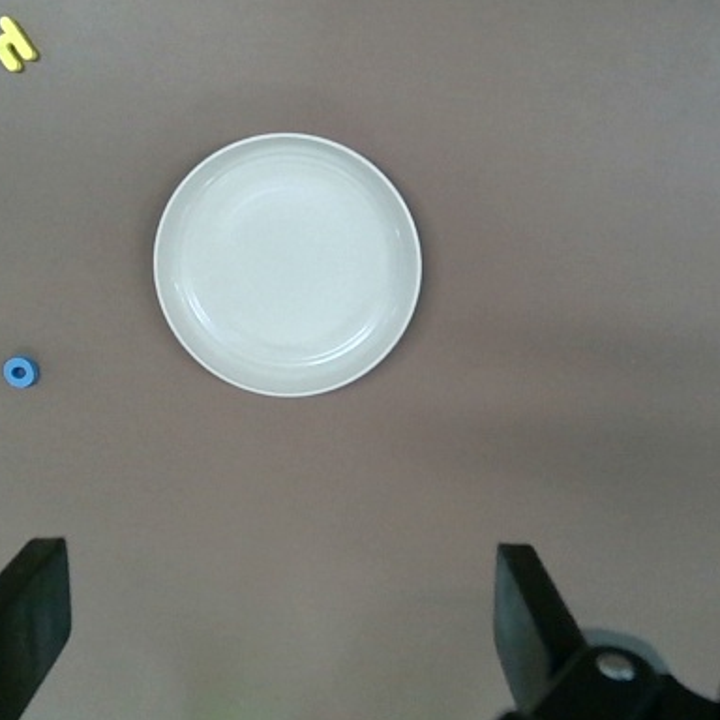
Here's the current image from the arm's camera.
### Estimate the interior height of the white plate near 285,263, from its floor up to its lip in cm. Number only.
1.7

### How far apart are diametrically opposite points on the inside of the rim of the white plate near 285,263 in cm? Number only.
18.6

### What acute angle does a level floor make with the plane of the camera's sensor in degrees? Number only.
18

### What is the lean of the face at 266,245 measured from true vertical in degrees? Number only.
89

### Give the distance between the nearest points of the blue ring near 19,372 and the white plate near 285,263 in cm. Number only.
12.0

